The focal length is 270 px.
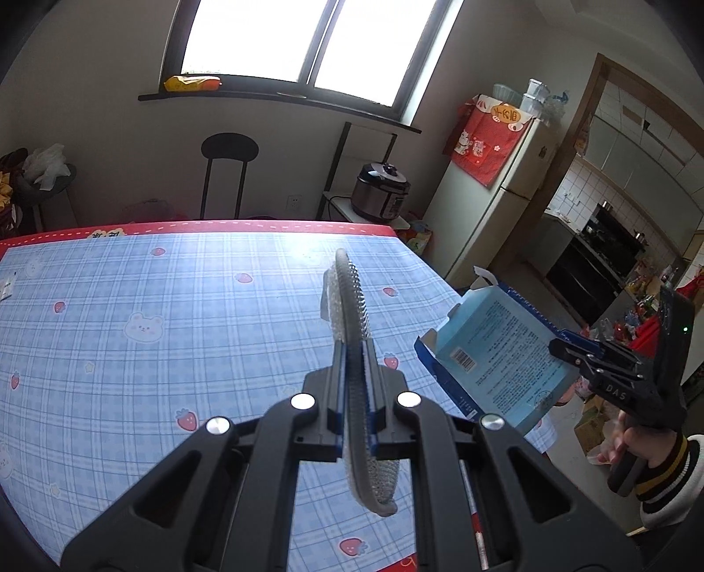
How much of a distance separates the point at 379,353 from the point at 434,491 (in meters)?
0.378

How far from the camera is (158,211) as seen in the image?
1005 mm

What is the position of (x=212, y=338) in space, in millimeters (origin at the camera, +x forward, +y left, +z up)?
(337, 195, -77)

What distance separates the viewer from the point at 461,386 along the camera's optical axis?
11.29 inches

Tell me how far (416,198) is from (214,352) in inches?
76.82

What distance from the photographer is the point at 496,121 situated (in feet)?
4.247

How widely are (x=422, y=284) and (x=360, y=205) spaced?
3.005 feet

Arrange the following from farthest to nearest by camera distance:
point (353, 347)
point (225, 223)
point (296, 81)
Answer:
point (296, 81) > point (225, 223) > point (353, 347)

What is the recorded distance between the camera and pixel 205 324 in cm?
34.8

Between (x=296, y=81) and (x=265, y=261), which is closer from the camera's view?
(x=265, y=261)

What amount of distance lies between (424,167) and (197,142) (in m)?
1.496

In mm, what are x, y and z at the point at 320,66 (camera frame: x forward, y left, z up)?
(1070, 166, 1124)

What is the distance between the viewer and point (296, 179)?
1.418 m

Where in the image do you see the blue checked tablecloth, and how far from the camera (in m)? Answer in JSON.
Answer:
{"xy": [176, 317], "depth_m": 0.336}

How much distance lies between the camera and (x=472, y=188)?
61.63 inches

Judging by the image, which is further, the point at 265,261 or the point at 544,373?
the point at 265,261

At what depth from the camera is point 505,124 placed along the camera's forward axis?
49.41 inches

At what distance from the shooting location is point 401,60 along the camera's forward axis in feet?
4.149
